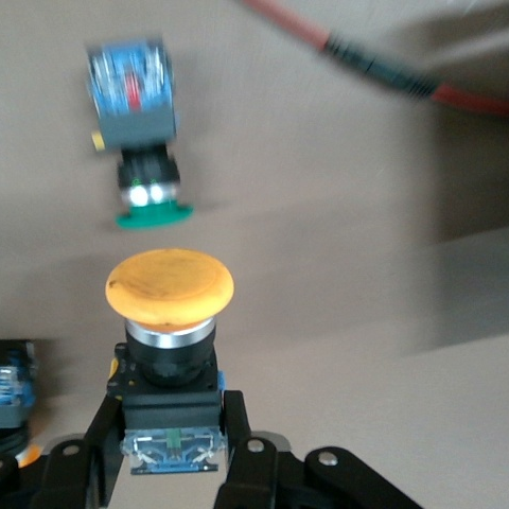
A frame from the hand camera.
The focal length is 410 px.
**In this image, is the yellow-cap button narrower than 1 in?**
No.

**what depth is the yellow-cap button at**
4.8 in.

